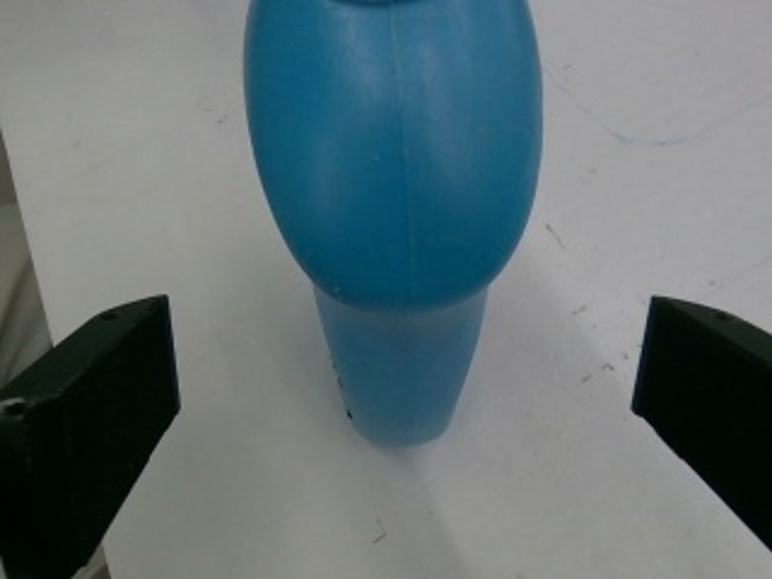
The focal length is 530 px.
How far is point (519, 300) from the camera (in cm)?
24.0
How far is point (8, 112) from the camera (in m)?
0.324
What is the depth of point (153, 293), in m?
0.257
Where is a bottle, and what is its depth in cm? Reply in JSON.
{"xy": [394, 182], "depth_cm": 8.0}
